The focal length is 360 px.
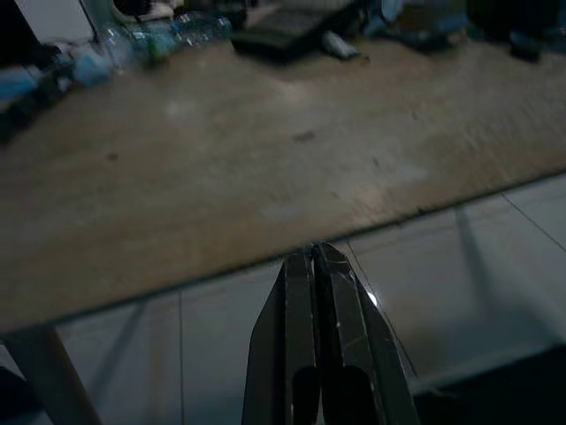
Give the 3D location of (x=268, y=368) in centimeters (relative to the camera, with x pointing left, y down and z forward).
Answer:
(0.3, 2.9, 6.7)

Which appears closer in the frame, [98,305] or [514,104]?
[98,305]

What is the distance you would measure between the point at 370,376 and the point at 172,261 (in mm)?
225

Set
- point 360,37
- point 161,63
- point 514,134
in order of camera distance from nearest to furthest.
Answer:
point 514,134 → point 360,37 → point 161,63

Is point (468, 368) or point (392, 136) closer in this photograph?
point (392, 136)

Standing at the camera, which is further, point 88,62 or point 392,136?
point 88,62

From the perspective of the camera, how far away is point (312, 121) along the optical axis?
1.249 feet

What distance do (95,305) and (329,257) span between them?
21.7 centimetres

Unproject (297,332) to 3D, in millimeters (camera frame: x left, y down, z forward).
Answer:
(-2, 24, 72)

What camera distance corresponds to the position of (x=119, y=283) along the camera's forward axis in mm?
258

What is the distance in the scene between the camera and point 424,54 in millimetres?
451

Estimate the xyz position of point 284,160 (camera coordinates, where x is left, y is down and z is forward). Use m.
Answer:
(0.003, -0.047, 0.335)

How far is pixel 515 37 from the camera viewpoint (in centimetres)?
41.1

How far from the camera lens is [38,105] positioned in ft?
1.743

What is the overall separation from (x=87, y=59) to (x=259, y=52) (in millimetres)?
275

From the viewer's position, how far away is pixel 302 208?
282 millimetres

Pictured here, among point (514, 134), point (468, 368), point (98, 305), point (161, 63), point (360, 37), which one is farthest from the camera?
point (468, 368)

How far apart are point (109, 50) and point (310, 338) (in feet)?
2.123

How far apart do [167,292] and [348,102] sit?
27.5 cm

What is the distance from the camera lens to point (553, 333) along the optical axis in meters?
0.834

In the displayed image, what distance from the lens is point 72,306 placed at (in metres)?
0.249

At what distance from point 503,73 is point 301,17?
297 mm

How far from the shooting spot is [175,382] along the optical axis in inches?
35.96
